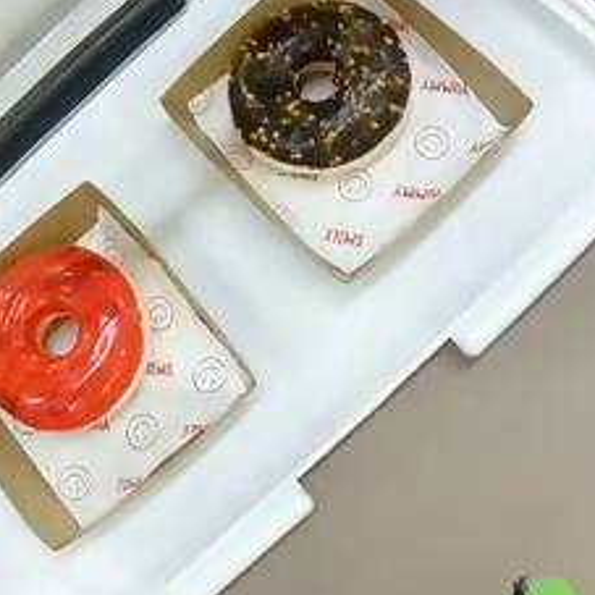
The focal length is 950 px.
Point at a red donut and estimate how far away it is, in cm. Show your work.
Pixel: (69, 391)
Endpoints: (61, 247), (61, 431)
Apparent span = 431 - 247 = 184 px
True span ≈ 9.3 cm
Depth = focal length × true span / apparent span = 950 × 9.3 / 184 = 48.0 cm
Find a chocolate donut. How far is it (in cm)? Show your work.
Pixel: (331, 40)
Endpoints: (231, 109), (406, 65)
Apparent span = √((406 - 231)² + (109 - 65)²) = 180 px
True span ≈ 9.2 cm
Depth = focal length × true span / apparent span = 950 × 9.2 / 180 = 48.6 cm
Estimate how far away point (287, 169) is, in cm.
46.8
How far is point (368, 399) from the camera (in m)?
0.442
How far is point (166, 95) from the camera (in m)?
0.488
